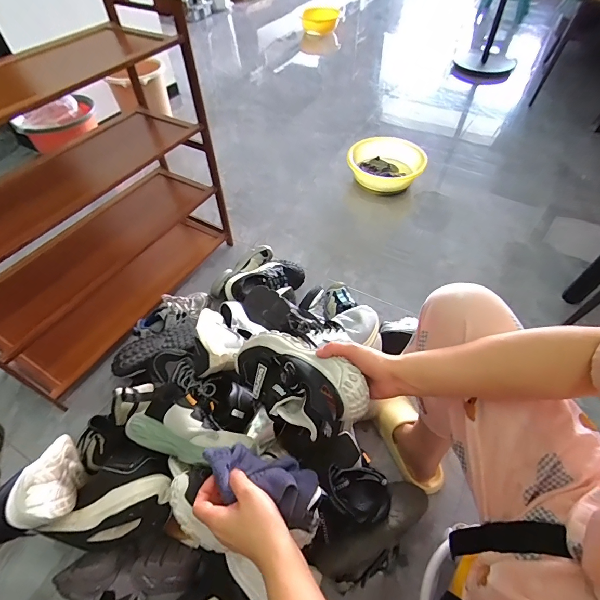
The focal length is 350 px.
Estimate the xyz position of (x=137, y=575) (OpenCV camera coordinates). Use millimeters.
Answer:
(-261, 444, 570)

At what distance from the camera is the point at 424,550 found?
68.9 cm

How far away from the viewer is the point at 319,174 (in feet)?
4.514

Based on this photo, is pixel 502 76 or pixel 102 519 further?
pixel 502 76

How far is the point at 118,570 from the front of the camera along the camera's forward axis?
575mm

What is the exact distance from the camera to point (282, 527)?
35.4 centimetres

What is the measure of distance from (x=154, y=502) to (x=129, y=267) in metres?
0.718

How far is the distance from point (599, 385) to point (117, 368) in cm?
84.4

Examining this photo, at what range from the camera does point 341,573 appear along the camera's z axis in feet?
2.027

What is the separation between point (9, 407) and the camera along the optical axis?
85.3cm

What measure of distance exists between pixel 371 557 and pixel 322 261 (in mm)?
763

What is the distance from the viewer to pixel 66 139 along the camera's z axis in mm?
1178

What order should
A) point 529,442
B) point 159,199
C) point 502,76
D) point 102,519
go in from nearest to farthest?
point 529,442
point 102,519
point 159,199
point 502,76

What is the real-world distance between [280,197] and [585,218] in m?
1.103

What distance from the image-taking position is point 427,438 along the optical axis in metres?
0.616

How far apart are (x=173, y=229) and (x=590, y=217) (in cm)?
144.4

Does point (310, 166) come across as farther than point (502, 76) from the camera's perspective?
No

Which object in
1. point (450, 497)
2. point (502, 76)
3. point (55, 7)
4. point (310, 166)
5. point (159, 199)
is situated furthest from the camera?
point (502, 76)

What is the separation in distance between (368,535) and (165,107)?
166.4 cm

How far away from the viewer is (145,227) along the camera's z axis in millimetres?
1062

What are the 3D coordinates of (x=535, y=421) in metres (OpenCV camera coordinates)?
(0.277, 0.144, 0.418)

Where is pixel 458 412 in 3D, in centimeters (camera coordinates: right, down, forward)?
(21.4, 15.2, 48.0)

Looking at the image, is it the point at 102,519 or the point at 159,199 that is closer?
the point at 102,519
